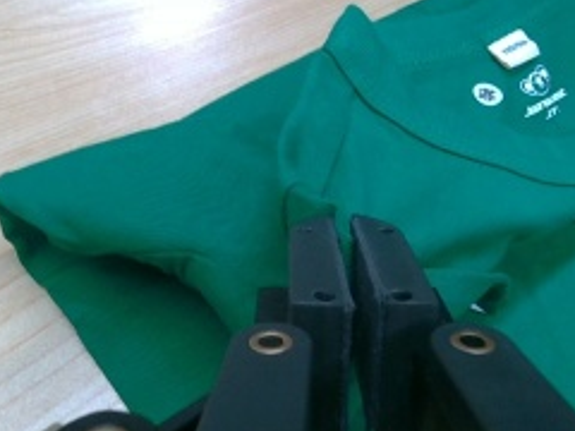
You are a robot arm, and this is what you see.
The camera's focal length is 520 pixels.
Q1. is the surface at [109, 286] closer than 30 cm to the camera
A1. yep

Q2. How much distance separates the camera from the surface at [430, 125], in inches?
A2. roughly 6.5 in

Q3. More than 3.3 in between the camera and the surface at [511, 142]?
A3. yep

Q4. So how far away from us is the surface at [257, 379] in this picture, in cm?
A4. roughly 6.4 cm

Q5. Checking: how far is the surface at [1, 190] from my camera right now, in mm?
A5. roughly 156 mm

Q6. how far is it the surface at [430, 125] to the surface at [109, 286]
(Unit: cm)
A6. roughly 11.4 cm

